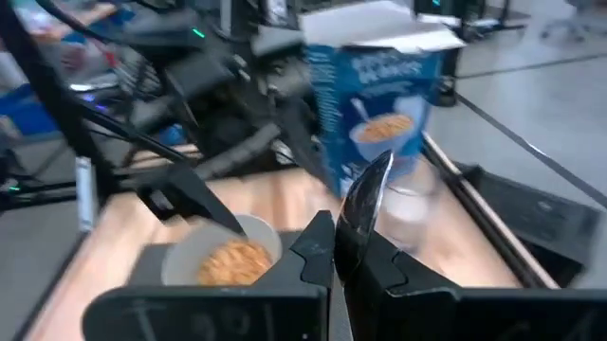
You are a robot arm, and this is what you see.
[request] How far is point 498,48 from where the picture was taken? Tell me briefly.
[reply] Roughly 376 cm from the viewpoint.
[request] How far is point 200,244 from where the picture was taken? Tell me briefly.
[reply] Roughly 51 cm from the viewpoint.
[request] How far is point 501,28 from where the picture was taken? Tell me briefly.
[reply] Roughly 432 cm from the viewpoint.
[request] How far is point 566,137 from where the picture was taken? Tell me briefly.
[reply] Roughly 215 cm from the viewpoint.
